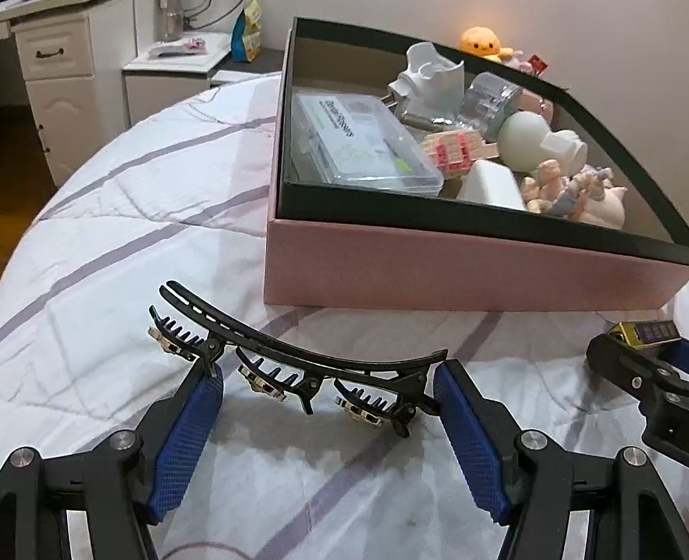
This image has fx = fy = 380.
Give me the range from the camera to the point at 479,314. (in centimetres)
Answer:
Approximately 16.5 centimetres
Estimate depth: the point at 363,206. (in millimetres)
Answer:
Approximately 115 millimetres
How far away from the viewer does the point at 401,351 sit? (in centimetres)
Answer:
Approximately 14.4 centimetres
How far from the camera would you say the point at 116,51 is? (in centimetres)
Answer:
Approximately 78.5 centimetres
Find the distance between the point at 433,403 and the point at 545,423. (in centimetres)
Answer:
Approximately 6.7 centimetres
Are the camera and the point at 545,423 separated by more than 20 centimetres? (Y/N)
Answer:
N
